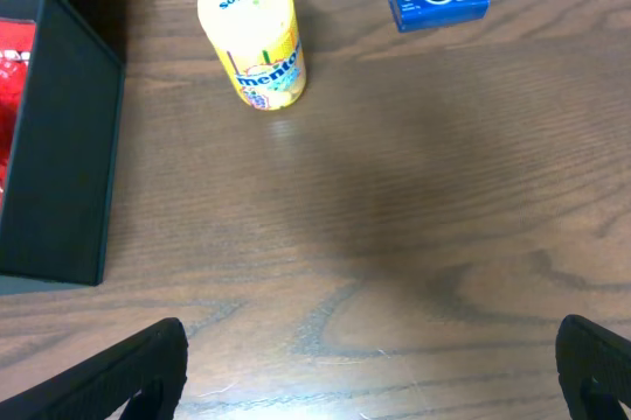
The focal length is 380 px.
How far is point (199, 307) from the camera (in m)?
0.256
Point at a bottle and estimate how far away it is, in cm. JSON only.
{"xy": [250, 29], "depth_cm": 21.8}
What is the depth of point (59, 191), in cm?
22.6
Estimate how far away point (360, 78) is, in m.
0.309
